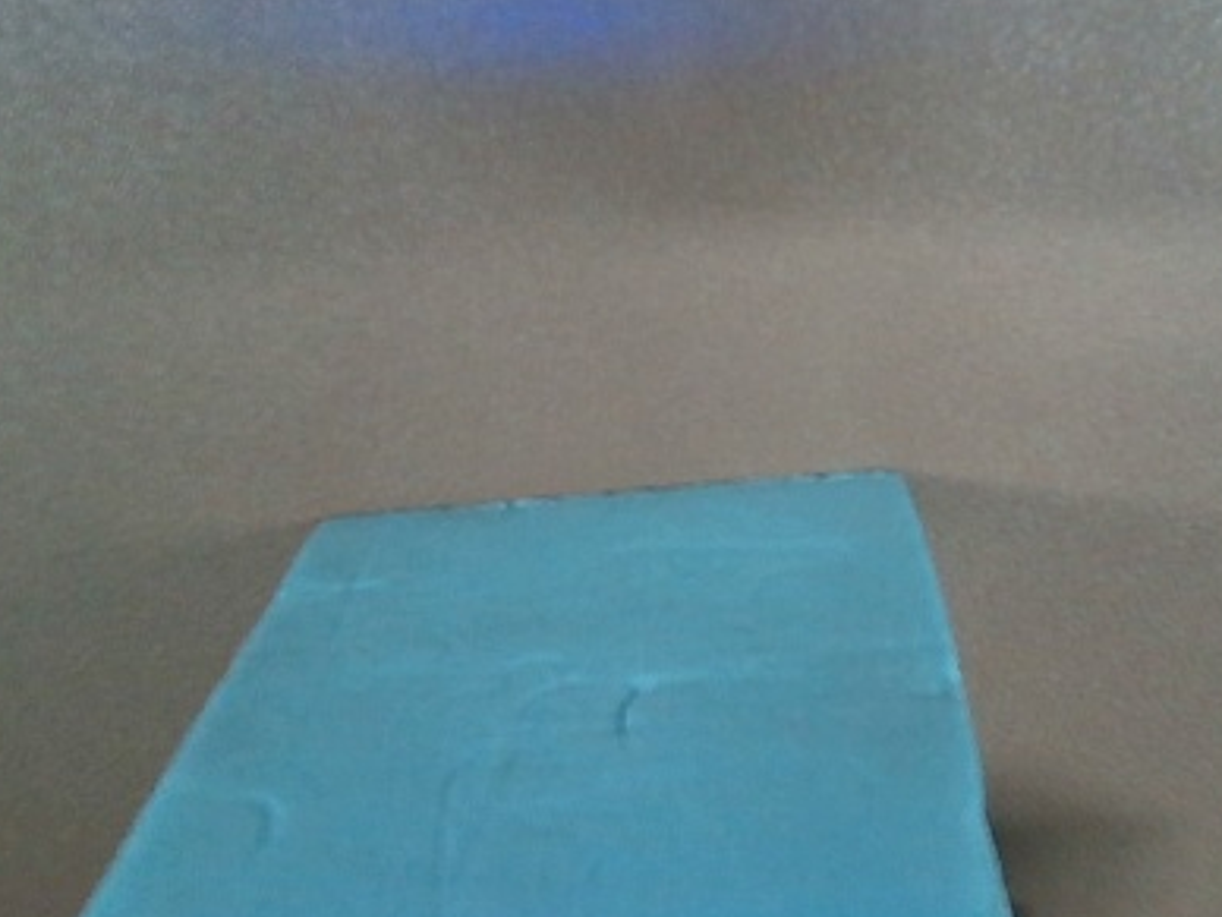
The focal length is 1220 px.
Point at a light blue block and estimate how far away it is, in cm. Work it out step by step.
Pixel: (552, 899)
Edge pixels: (95, 897), (996, 871)
Size in the image = √((996 - 95)² + (897 - 871)²) = 901 px
Actual size ≈ 5.6 cm
Distance = focal length · actual size / size in the image = 1220 · 5.6 / 901 = 7.6 cm
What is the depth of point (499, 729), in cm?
8.9
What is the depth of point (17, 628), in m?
0.127
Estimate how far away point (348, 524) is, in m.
0.121
